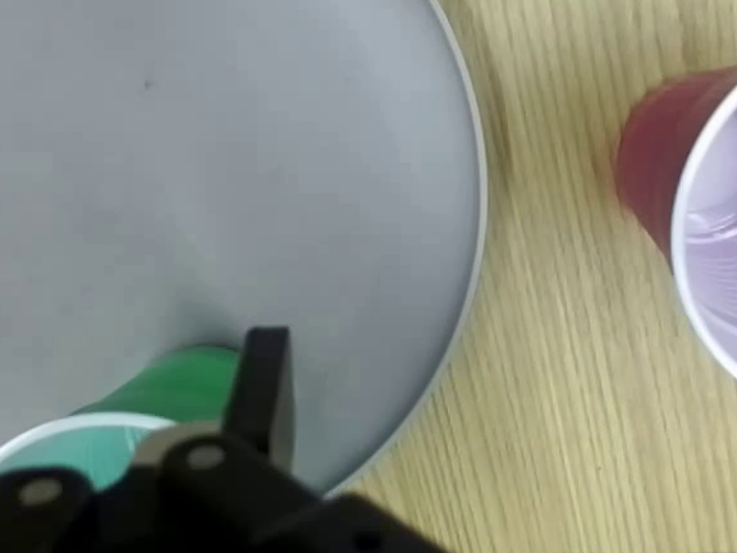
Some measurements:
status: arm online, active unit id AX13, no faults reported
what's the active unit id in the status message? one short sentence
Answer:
the active unit id is AX13.
How far is pixel <296, 54> from me, looking through this camera? In millimeters, please. Tell me briefly.
Answer:
309 millimetres.
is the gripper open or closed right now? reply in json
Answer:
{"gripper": "closed on an object"}
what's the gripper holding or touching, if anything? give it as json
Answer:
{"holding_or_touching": "green cup"}
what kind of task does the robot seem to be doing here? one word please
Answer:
placing
Checking: how far is the grey plate at <91, 99> from my camera right now? In millimeters, please. Tell me briefly.
Answer:
Approximately 315 millimetres.
